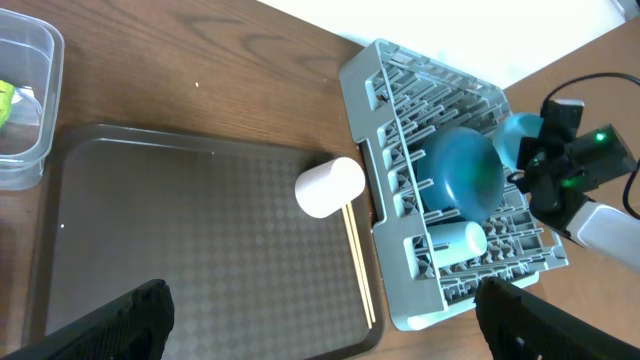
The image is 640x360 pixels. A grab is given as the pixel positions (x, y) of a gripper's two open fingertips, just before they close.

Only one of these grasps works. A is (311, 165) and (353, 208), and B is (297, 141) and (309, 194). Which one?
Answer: A

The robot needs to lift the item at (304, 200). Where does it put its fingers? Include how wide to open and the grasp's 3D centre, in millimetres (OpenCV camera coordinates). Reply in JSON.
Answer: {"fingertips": [[319, 158], [347, 211]], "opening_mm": 84, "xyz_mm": [15, 6, 457]}

